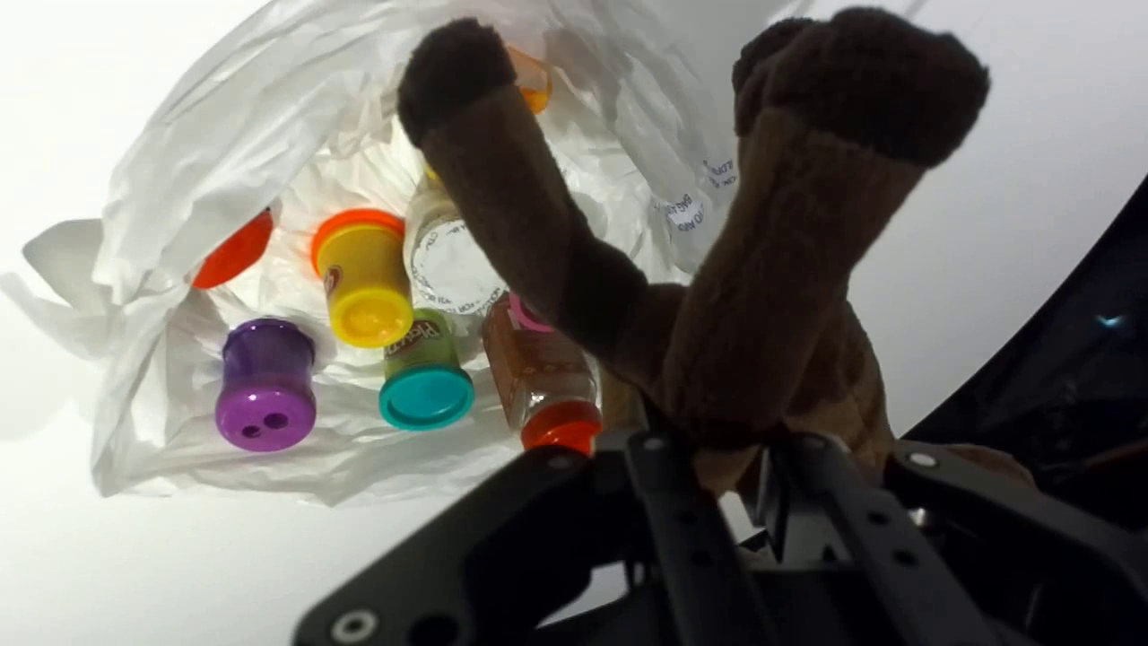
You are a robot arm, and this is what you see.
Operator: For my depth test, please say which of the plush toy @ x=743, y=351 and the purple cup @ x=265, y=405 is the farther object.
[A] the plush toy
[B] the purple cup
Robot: B
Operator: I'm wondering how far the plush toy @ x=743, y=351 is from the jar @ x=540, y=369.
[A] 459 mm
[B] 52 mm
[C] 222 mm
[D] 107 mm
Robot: C
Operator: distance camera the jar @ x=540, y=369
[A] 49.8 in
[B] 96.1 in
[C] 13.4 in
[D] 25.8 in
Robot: C
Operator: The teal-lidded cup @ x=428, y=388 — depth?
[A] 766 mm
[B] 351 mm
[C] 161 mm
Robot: B
